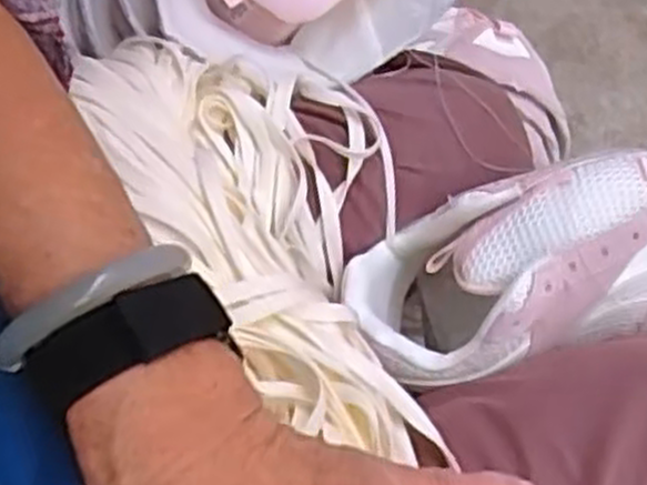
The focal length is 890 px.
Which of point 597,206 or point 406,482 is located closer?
point 406,482

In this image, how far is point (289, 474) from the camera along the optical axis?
0.287 meters

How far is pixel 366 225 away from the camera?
1.527 ft

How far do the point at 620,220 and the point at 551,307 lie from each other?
0.178 ft

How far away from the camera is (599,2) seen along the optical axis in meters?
0.890

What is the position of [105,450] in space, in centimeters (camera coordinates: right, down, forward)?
(-6.2, 6.0, 27.3)

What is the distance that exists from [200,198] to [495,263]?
14.3 centimetres

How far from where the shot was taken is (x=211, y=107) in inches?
17.68

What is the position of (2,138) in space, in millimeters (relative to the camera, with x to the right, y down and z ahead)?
(-102, -34, 297)

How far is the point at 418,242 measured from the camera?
0.474 meters

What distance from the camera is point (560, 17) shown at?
2.958ft

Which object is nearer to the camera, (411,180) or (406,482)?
(406,482)

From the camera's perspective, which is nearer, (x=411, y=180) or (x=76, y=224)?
(x=76, y=224)

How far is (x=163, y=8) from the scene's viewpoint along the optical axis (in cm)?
48.6

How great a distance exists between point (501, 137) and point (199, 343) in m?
0.250

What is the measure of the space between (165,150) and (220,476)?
188 millimetres

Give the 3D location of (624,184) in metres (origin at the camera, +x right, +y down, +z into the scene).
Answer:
(0.147, -0.028, 0.421)

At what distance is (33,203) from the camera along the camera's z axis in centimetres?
28.9

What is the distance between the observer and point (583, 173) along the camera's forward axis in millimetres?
427

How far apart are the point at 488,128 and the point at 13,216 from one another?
0.911ft

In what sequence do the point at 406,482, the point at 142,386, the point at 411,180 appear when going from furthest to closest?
the point at 411,180
the point at 406,482
the point at 142,386

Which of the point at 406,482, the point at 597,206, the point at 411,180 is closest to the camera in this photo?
the point at 406,482

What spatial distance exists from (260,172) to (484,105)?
0.438ft
